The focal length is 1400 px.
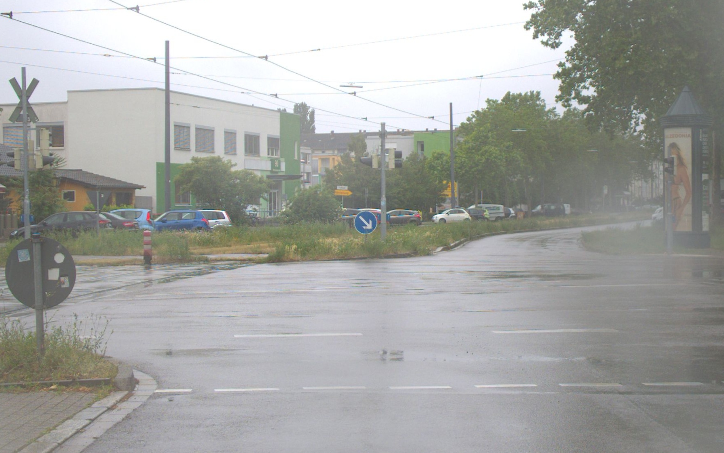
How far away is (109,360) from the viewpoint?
11.4 m

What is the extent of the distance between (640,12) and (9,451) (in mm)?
43961

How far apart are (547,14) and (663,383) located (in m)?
44.8

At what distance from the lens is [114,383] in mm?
10787

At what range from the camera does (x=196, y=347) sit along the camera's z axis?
14.4m

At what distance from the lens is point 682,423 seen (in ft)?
31.7

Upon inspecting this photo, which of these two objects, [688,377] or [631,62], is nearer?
[688,377]

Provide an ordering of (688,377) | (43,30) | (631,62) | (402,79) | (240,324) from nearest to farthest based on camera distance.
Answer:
(43,30)
(688,377)
(240,324)
(402,79)
(631,62)

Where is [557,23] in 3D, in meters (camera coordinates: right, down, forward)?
(7.42, -7.65, 53.27)

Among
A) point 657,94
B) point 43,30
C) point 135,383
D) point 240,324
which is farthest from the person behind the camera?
point 657,94

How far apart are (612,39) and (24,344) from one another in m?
43.9

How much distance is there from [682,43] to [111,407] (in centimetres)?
4208

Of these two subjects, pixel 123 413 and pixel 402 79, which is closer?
pixel 123 413

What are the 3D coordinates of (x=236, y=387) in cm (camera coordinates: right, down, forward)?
(-101, 129, 1135)

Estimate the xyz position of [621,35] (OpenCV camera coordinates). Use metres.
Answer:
(9.18, -6.74, 49.76)

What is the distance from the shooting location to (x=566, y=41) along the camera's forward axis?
5438 cm

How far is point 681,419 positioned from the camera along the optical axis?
9835mm

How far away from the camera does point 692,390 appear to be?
11278 millimetres

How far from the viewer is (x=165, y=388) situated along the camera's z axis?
1121 cm

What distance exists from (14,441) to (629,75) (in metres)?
49.6

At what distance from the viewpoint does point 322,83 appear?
1415 inches

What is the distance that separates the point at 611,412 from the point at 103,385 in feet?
12.6

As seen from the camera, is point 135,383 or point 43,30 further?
point 135,383
